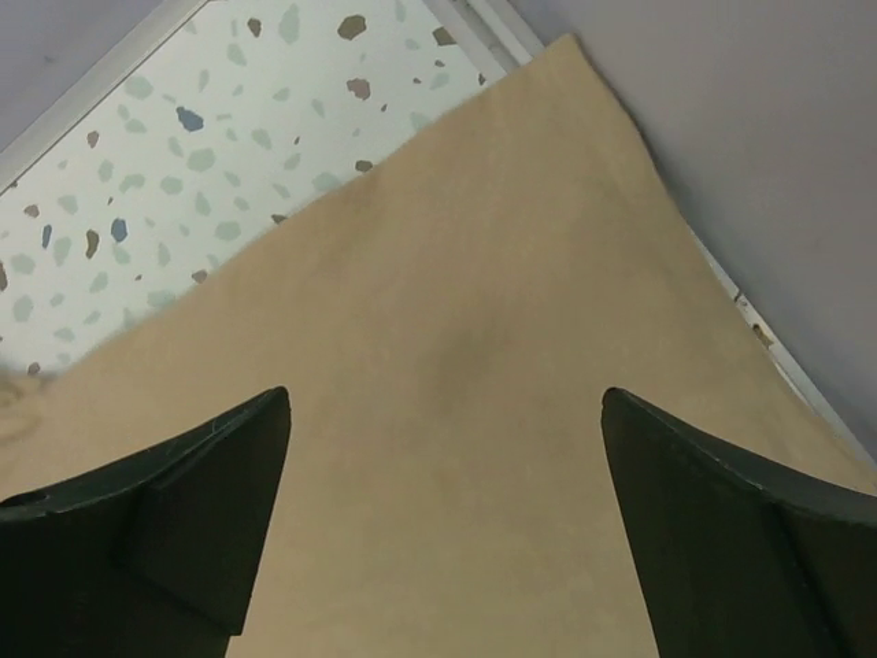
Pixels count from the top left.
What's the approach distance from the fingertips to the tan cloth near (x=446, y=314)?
about 153 millimetres
